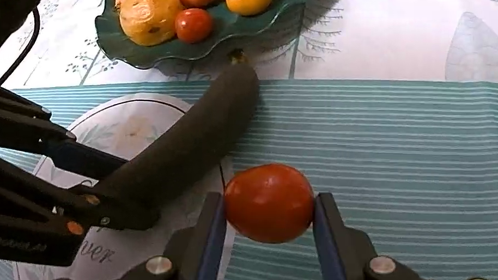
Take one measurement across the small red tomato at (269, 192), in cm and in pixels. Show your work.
Physical size ≈ 2.9 cm
Opposite edges: (269, 164), (269, 242)
Apparent size = 242 - 164 = 78 px
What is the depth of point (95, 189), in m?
0.148
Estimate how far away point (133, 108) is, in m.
0.244
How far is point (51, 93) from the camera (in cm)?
29.5
